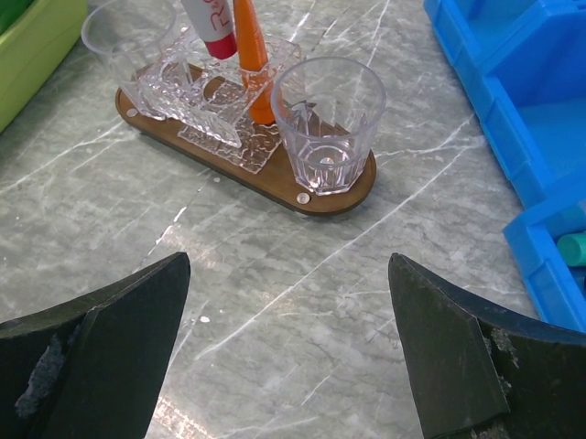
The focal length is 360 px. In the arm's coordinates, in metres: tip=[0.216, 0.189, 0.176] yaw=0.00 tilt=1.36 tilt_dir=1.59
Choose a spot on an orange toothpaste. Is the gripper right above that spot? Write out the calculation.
Orange toothpaste: pixel (253, 55)
Spot straight below the gripper: (312, 334)
Offset right in the image ≈ -0.039 m
Offset up in the image ≈ 0.193 m
Image right, in the arm's axes = (cos(yaw), sin(yaw)) = (cos(0.00), sin(0.00)) = (1.000, 0.000)
Image up, in the arm's axes = (-sin(yaw), cos(yaw)) = (0.000, 1.000)
Move = offset right × image right + offset up × image up = -0.039 × (1.000, 0.000) + 0.193 × (0.000, 1.000) = (-0.039, 0.193) m
New position = tip + move = (0.216, 0.189) + (-0.039, 0.193) = (0.177, 0.382) m
Length of the move = √((-0.039)² + 0.193²) = 0.197 m
Lined up (within 0.02 m)? 0.197 ≥ 0.02, so no
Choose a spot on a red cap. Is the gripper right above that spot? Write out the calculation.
Red cap: pixel (224, 48)
Spot straight below the gripper: (312, 334)
Offset right in the image ≈ -0.061 m
Offset up in the image ≈ 0.199 m
Image right, in the arm's axes = (cos(yaw), sin(yaw)) = (cos(0.00), sin(0.00)) = (1.000, 0.000)
Image up, in the arm's axes = (-sin(yaw), cos(yaw)) = (0.000, 1.000)
Move = offset right × image right + offset up × image up = -0.061 × (1.000, 0.000) + 0.199 × (0.000, 1.000) = (-0.061, 0.199) m
New position = tip + move = (0.216, 0.189) + (-0.061, 0.199) = (0.155, 0.388) m
Length of the move = √((-0.061)² + 0.199²) = 0.208 m
Lined up (within 0.02 m)? 0.208 ≥ 0.02, so no
